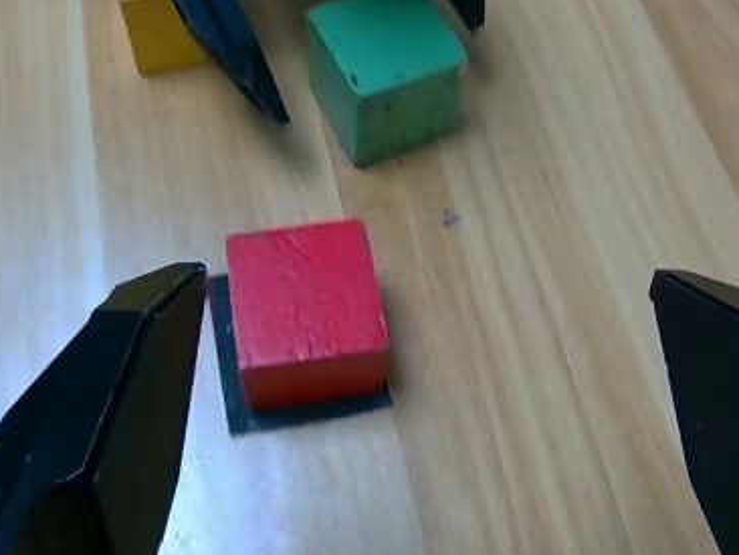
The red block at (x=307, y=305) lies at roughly 0.220 m from the camera.
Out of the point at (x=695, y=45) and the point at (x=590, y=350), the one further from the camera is the point at (x=695, y=45).
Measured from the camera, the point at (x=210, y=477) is 0.234 m away.
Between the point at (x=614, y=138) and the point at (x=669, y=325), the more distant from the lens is the point at (x=614, y=138).
